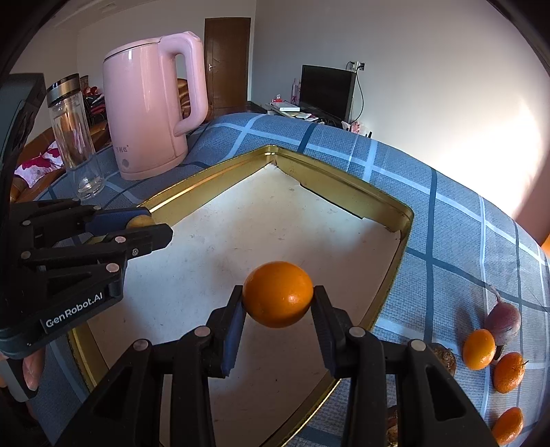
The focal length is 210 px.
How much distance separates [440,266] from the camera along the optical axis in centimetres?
19.4

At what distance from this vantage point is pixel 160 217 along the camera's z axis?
187 mm

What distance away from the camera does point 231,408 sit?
0.097 metres

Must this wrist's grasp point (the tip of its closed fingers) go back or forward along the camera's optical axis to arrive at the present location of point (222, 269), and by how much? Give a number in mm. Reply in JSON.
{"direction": "forward", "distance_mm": 46}

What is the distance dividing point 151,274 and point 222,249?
0.071m

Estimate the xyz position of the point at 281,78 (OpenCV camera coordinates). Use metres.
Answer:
(0.045, -2.201, 2.347)

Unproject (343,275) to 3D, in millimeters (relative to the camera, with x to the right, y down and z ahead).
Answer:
(58, 35, 179)

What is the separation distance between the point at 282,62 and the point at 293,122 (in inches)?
113.49

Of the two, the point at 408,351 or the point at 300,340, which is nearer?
the point at 408,351

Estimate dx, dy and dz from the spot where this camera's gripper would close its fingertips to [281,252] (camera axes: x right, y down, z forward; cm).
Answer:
(0.2, -2.2, 6.4)

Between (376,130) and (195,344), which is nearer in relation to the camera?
(195,344)

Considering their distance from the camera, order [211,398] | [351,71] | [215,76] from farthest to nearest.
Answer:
[215,76] → [351,71] → [211,398]

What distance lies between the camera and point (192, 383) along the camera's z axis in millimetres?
51

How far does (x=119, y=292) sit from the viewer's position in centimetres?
7.5

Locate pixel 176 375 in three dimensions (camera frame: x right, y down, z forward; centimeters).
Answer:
(-3.3, 4.6, 5.2)

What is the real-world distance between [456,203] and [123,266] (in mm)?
373

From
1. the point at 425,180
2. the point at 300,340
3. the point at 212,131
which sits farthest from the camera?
the point at 212,131

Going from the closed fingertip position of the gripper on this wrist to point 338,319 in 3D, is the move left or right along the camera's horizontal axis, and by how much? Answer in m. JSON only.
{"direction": "right", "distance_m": 0.026}

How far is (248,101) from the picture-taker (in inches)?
143.17

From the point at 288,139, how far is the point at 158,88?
21.9 cm

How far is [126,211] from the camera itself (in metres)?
0.128

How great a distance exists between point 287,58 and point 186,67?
280.6 cm

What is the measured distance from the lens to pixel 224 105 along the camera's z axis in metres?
3.522

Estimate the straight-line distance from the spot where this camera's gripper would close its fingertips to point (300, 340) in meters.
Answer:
0.041

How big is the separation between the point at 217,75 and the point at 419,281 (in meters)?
4.424

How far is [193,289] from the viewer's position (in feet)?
0.517

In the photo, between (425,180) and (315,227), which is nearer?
(315,227)
